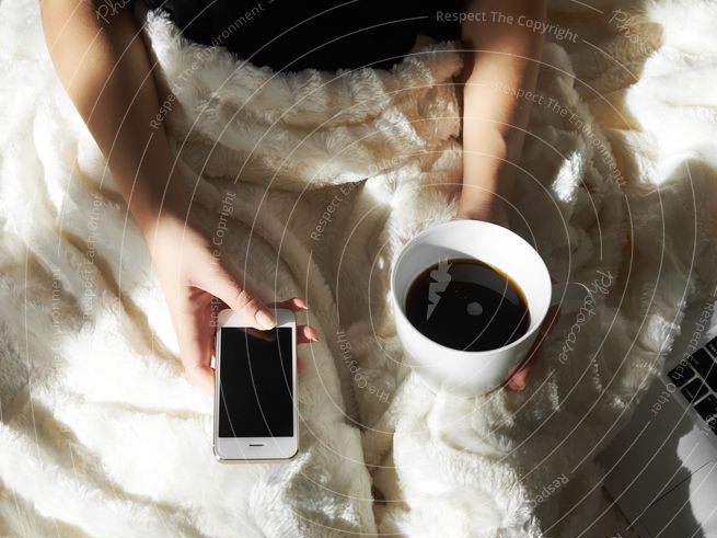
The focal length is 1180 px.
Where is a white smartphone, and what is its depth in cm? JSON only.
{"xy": [255, 390], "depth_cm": 89.1}
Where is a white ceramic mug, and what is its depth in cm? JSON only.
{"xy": [500, 259], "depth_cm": 87.1}
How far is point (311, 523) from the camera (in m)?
0.879
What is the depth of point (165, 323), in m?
0.917
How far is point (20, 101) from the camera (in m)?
0.995
